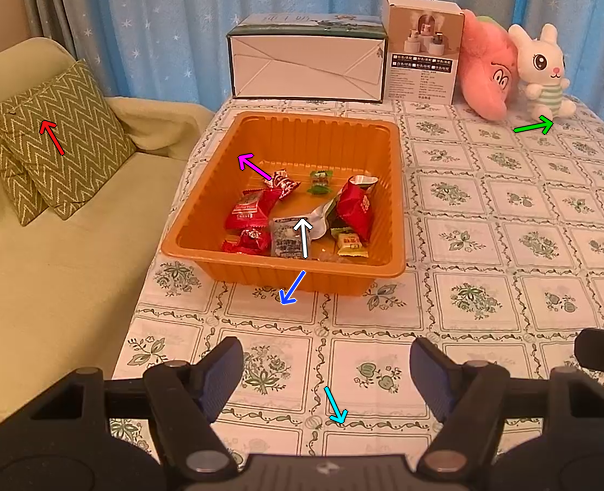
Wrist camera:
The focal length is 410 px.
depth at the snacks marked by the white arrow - 0.43m.
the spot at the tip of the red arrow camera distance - 0.94m.
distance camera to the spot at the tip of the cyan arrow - 0.30m.
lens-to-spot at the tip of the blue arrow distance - 0.38m.
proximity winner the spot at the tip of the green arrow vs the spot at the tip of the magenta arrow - The spot at the tip of the magenta arrow.
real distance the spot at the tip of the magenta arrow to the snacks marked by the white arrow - 0.14m.
